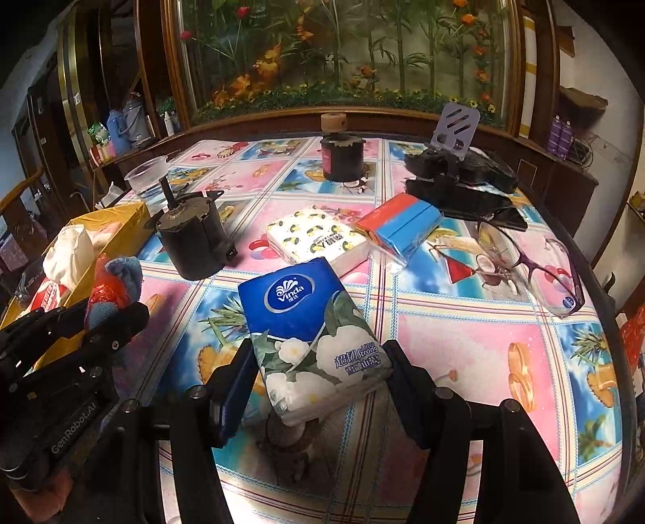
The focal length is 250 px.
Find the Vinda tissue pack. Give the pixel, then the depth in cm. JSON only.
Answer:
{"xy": [311, 323], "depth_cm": 10.9}

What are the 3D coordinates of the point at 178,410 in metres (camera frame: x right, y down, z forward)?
(-0.045, 0.042, 0.062)

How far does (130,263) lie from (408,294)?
205 millimetres

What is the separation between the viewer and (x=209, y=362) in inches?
5.94

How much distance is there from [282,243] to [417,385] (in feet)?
0.485

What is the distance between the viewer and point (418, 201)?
23.5 cm

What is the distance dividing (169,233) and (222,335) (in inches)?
3.53

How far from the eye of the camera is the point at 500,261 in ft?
0.641

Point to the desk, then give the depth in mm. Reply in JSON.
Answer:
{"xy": [464, 347], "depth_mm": 143}

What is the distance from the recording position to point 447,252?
0.208 m

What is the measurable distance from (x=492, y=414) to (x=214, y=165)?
53.8 cm

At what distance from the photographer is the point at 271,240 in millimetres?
212

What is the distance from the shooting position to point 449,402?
0.067 m

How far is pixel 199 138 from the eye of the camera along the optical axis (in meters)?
1.168

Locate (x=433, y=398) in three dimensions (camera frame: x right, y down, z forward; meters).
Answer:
(0.040, 0.041, 0.071)

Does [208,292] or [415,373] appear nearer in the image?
[415,373]

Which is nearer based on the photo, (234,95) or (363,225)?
(363,225)

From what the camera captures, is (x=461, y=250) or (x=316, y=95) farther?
(x=316, y=95)

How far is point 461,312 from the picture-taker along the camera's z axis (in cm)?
16.3
